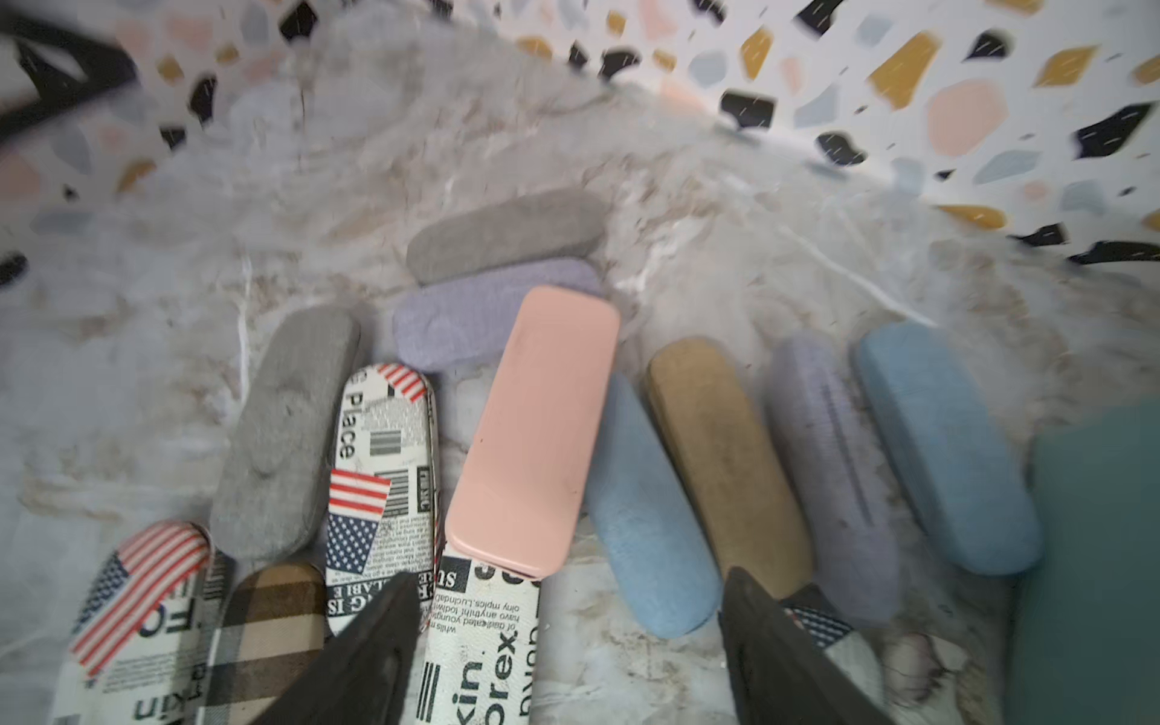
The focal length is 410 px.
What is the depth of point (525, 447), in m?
0.232
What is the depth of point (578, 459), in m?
0.233
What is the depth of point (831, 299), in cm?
34.1
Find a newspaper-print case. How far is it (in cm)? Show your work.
Pixel: (384, 476)
Edges: (329, 497), (437, 501)
Size in pixels = √((437 - 329)² + (501 - 497)²) = 108 px
Physical size ≈ 6.3 cm
Distance from the camera = focal length · physical size / size in pixels = 410 · 6.3 / 108 = 23.9 cm
